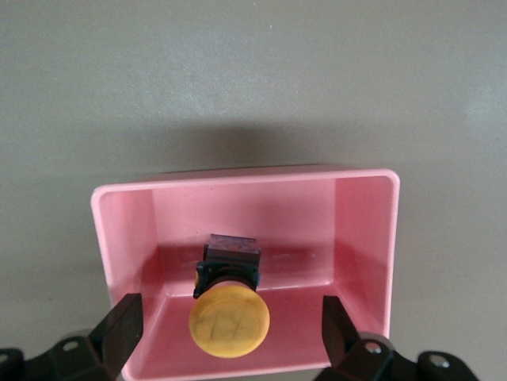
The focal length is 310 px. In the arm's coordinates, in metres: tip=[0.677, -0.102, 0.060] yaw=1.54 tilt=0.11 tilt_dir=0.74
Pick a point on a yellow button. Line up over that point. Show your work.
Yellow button: at (230, 317)
Where the gripper would land: (235, 303)
Error right in the picture ≈ -0.003 m
Error up in the picture ≈ 0.005 m, after correcting for the viewing angle (in raw pixels, the point is below the landing spot)
Picture right, in the arm's axes = (cos(yaw), sin(yaw)) = (cos(1.54), sin(1.54)) = (0.031, 1.000)
Picture up, in the arm's axes = (-sin(yaw), cos(yaw)) = (-1.000, 0.031)
Move = error right × picture right + error up × picture up = -0.003 × (0.031, 1.000) + 0.005 × (-1.000, 0.031) = (-0.005, -0.003) m
Target = tip + move = (0.677, -0.102) + (-0.005, -0.003) = (0.672, -0.105) m
Distance to move = √((-0.005)² + (-0.003)²) = 0.006 m
Lined up already (within 0.02 m)? 0.006 < 0.02, so yes
